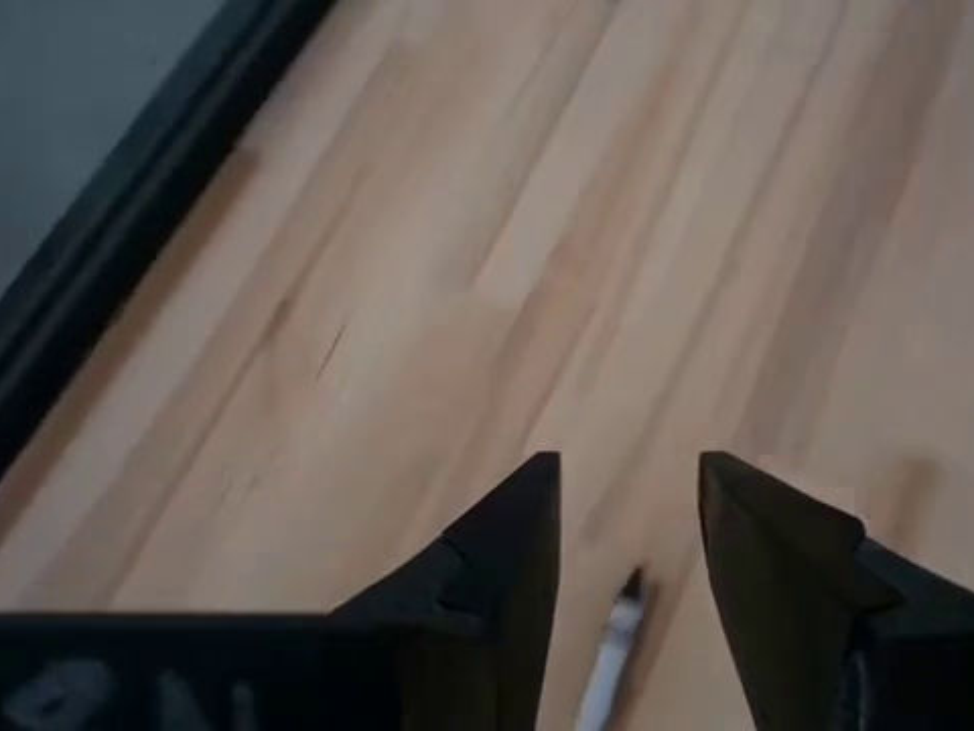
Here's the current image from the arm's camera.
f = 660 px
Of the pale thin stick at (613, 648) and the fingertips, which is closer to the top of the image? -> the fingertips
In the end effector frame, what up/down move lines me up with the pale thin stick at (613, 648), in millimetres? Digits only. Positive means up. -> -103
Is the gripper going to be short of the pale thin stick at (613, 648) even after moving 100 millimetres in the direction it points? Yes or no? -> no
